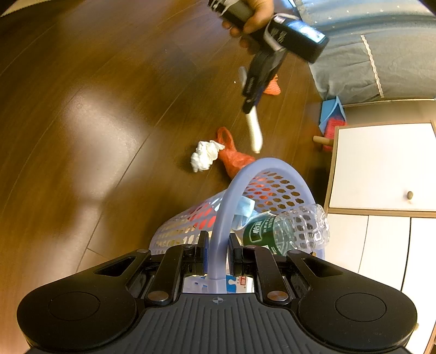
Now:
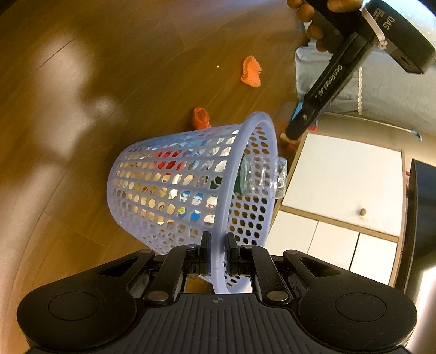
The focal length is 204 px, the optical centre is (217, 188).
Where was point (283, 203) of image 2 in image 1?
[331, 206]
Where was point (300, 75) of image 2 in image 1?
[317, 74]
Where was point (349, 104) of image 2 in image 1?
[370, 90]
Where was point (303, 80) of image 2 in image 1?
[321, 78]
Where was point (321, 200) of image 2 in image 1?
[367, 193]
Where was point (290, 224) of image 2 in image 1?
[341, 225]
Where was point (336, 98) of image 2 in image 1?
[357, 87]
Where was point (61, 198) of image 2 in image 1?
[104, 232]
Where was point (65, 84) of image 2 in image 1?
[89, 123]
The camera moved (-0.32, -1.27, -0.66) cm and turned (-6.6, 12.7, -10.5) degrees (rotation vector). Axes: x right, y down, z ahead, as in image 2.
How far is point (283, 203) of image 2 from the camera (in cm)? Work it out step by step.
In image 1: (331, 206)
Lens distortion: too large to triangulate
Estimated depth ≈ 64.9 cm
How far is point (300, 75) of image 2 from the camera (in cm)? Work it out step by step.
In image 1: (317, 74)
Lens distortion: too large to triangulate
Estimated depth ≈ 89.9 cm
